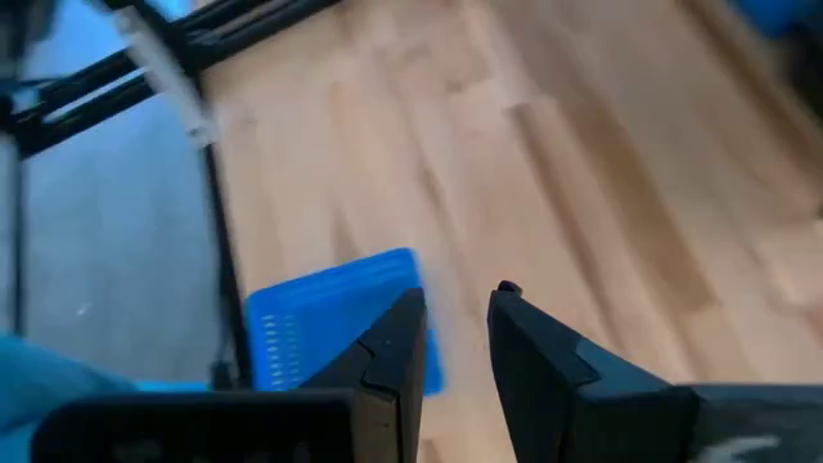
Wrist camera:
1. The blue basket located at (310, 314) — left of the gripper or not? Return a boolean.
True
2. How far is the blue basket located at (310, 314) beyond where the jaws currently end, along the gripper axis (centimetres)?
About 24.2 centimetres.
